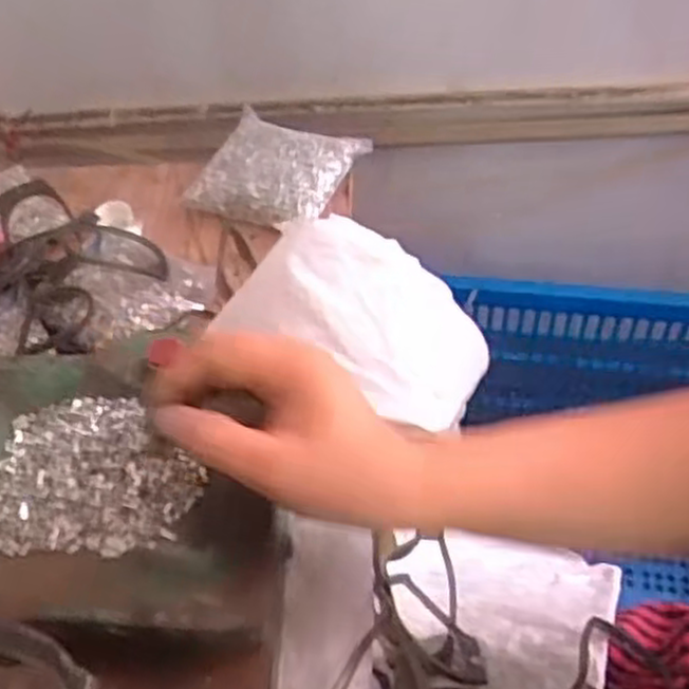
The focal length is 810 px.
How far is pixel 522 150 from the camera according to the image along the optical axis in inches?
51.76

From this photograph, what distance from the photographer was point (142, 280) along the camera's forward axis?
2.013ft

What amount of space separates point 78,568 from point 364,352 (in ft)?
0.718

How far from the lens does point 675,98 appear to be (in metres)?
1.296

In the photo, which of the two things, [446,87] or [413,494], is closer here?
[413,494]

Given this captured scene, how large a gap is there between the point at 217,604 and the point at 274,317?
0.616ft

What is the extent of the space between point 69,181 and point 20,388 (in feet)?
1.094

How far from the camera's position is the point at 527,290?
1.403 meters

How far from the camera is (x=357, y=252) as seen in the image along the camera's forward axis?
0.552 meters

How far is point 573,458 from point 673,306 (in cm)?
104.0

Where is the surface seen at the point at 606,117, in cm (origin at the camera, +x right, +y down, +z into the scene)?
(41.5, -36.4, 131.7)

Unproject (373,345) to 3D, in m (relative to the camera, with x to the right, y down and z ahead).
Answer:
(0.018, 0.000, 0.538)

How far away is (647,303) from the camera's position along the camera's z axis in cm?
137.1

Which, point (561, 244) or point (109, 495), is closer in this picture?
point (109, 495)

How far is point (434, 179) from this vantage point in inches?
51.70

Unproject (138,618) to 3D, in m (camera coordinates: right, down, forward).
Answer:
(-0.098, 0.130, 0.390)

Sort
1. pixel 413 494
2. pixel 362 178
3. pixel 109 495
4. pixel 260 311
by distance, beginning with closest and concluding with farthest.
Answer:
pixel 413 494 → pixel 109 495 → pixel 260 311 → pixel 362 178

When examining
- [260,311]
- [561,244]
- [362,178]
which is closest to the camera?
[260,311]

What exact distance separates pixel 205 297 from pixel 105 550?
250 millimetres

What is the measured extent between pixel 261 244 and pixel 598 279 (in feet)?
3.220

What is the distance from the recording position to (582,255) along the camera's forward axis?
1.462 metres

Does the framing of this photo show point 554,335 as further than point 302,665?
Yes

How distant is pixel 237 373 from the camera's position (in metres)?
0.374
